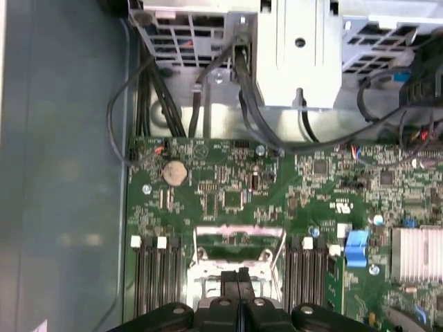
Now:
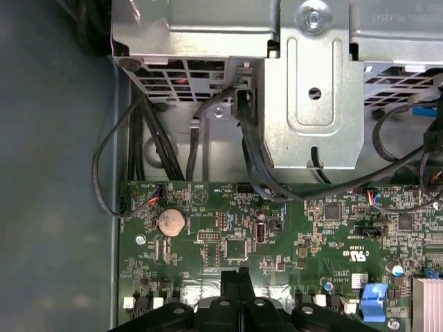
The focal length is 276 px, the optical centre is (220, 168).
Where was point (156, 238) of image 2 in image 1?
[161, 188]
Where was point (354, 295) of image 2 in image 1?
[339, 243]
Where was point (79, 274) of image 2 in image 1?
[94, 204]
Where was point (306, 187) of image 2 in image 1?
[296, 144]
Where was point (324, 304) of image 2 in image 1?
[311, 247]
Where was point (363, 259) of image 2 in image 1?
[348, 210]
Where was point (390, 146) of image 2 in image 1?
[374, 110]
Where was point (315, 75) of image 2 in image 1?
[301, 27]
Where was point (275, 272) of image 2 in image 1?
[268, 221]
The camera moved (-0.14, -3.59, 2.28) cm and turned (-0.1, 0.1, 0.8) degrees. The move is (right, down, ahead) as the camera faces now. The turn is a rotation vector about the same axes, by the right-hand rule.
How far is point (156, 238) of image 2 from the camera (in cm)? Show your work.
Same point in image 1: (161, 188)
Lens distortion: small
Without the rotation = (161, 188) rotated by (0.1, -0.1, -0.8) degrees = (161, 188)
Disparity in y = 188 - 238 = -50 px
Pixels from centre = 188 - 168 = 20 px
Depth = (focal length · move down - pixels from centre · move ahead) / disparity = (276 · (-3.59) - 20 · 2.28) / (-50) = (-990.84 - 45.6) / (-50) = -1036.44 / (-50) = 20.7 cm
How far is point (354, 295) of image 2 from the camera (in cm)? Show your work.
Same point in image 1: (339, 243)
Lens distortion: small
Without the rotation = (339, 243) rotated by (0.1, -0.1, -0.8) degrees = (339, 241)
Disparity in y = 241 - 295 = -54 px
Pixels from centre = 241 - 168 = 73 px
Depth = (focal length · move down - pixels from centre · move ahead) / disparity = (276 · (-3.59) - 73 · 2.28) / (-54) = (-990.84 - 166.44) / (-54) = -1157.28 / (-54) = 21.4 cm
